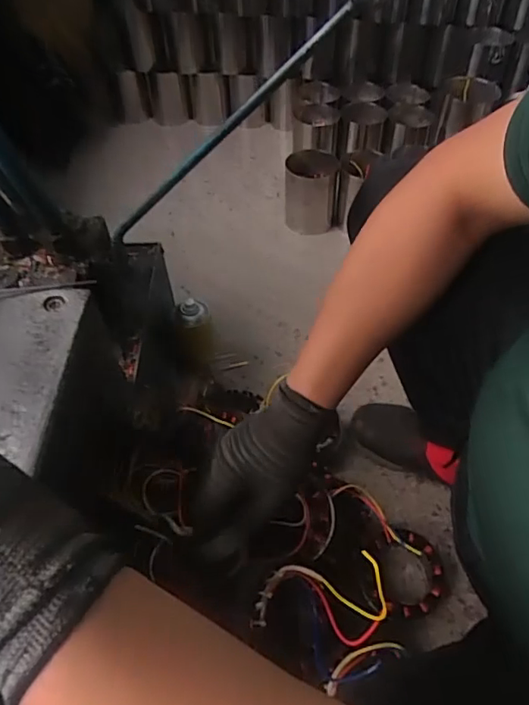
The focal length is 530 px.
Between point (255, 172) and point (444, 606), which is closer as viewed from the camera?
point (444, 606)

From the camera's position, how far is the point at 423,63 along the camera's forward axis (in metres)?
1.442

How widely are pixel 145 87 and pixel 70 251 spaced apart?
3.573 feet

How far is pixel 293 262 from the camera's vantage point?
1.195 meters

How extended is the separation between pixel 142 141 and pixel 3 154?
1072mm

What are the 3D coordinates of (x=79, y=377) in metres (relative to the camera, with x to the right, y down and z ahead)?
(-0.206, 0.026, 0.606)

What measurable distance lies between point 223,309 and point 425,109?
31.18 inches

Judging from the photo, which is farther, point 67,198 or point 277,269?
point 67,198

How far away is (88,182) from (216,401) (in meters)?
1.002

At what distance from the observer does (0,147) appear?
0.566m

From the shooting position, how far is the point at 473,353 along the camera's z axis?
0.546 metres

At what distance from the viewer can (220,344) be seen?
1006 mm

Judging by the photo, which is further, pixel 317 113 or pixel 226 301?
pixel 317 113

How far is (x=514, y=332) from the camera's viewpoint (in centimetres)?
53.2

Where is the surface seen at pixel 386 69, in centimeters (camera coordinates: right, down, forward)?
(35.0, -81.2, 143.0)

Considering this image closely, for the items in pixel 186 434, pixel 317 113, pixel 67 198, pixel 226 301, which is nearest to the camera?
pixel 186 434

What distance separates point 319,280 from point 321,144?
1.284 ft

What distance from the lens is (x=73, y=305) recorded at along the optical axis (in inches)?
19.92

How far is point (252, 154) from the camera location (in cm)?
144.4

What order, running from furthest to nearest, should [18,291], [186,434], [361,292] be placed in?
[186,434]
[18,291]
[361,292]

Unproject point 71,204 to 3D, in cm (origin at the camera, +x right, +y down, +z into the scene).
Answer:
(-57.2, -44.4, 158.0)

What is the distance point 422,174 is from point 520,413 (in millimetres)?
212

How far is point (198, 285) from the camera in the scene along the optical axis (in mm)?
1137
